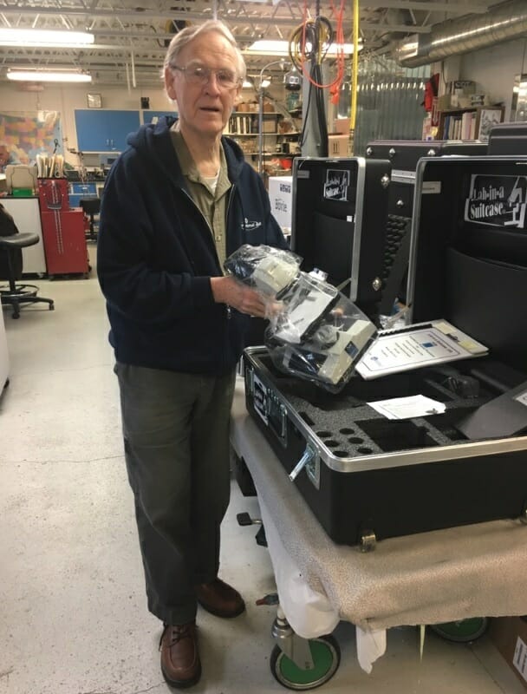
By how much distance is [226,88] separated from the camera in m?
1.19

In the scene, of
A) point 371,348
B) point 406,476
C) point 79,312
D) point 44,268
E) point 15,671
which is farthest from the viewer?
point 44,268

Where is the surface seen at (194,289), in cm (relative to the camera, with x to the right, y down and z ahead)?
(-14, -11, 110)

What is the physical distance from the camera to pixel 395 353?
3.81 ft

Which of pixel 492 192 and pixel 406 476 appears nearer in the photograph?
pixel 406 476

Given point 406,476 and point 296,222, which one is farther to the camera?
point 296,222

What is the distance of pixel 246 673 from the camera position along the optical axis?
57.8 inches

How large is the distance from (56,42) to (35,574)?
6286mm

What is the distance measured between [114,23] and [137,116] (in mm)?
3519

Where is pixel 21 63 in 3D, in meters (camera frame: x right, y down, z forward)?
(-4.37, -5.11, 10.02)

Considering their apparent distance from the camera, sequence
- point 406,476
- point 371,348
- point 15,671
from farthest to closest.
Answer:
point 15,671 → point 371,348 → point 406,476

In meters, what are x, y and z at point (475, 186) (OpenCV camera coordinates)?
(0.47, -0.36, 1.24)

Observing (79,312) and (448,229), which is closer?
(448,229)

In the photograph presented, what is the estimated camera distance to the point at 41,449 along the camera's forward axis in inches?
105

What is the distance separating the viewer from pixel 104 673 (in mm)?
1482

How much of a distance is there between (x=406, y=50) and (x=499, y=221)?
6610 mm

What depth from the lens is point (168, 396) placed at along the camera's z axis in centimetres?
126

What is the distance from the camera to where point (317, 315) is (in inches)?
38.5

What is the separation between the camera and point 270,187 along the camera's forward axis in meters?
3.05

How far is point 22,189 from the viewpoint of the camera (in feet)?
19.5

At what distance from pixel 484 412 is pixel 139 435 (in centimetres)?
74

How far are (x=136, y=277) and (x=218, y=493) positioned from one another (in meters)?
0.66

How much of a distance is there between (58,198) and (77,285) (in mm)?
920
